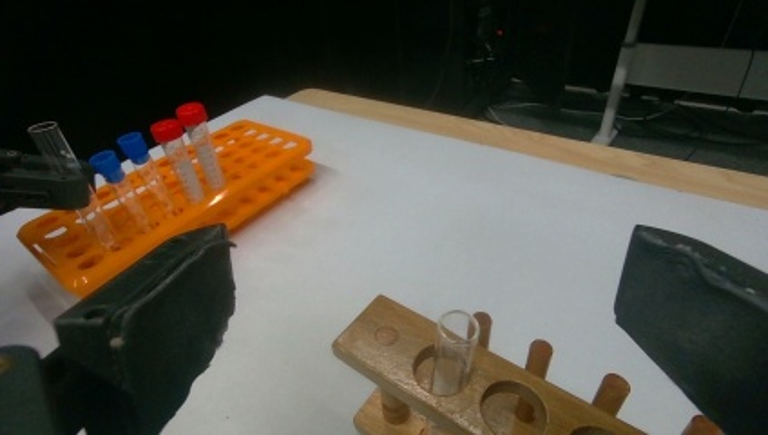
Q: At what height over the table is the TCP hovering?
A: 15.6 centimetres
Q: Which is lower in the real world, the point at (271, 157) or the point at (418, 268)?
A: the point at (418, 268)
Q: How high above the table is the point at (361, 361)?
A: 8.5 centimetres
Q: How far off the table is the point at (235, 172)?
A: 4.6 centimetres
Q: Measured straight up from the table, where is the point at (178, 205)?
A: 4.7 centimetres
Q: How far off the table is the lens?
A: 23.2 centimetres
